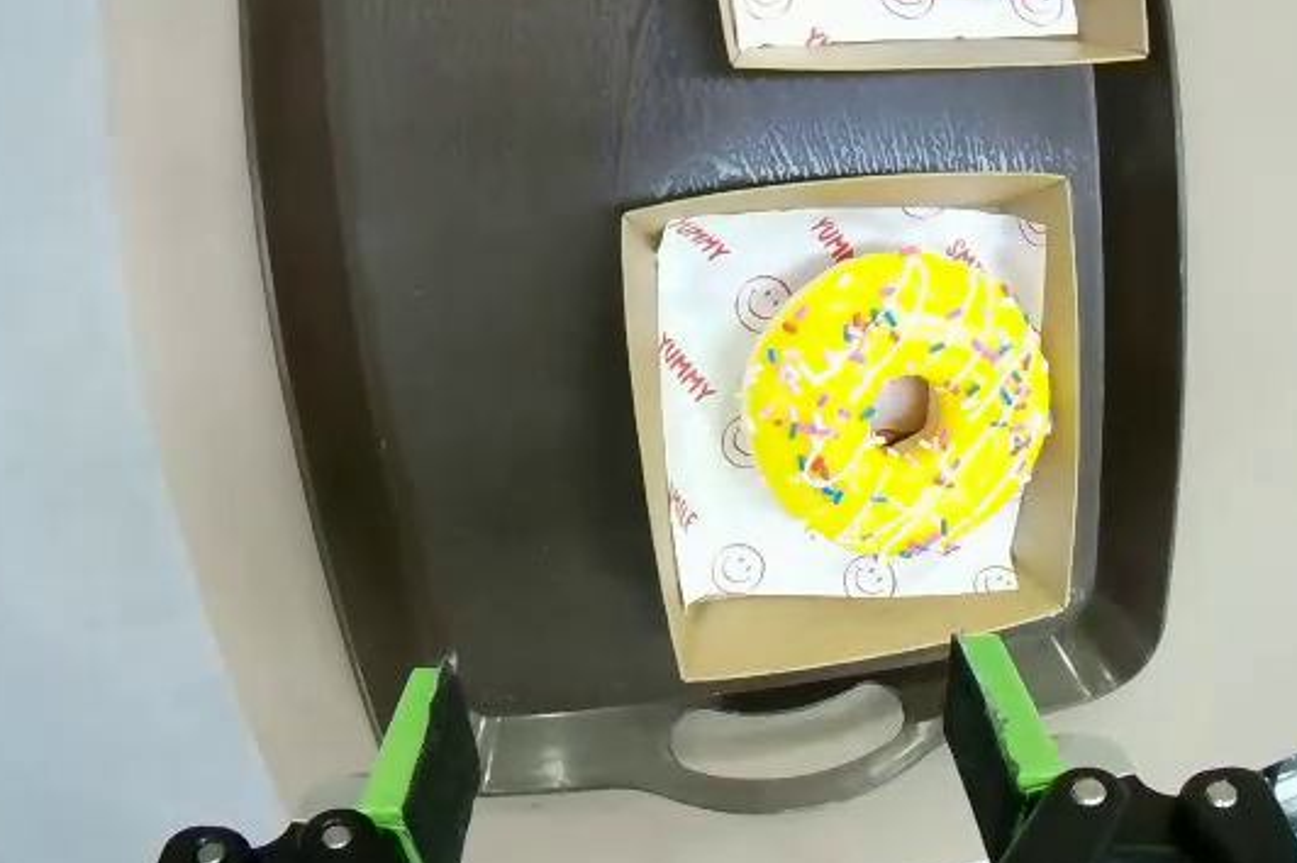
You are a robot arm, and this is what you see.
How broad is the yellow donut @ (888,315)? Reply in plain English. The width across the yellow donut @ (888,315) works out to 9.1 cm.
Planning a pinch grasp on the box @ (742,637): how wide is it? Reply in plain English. The breadth of the box @ (742,637) is about 13.5 cm.
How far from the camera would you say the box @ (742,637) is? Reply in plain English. The range from the camera to the box @ (742,637) is 27.7 cm.
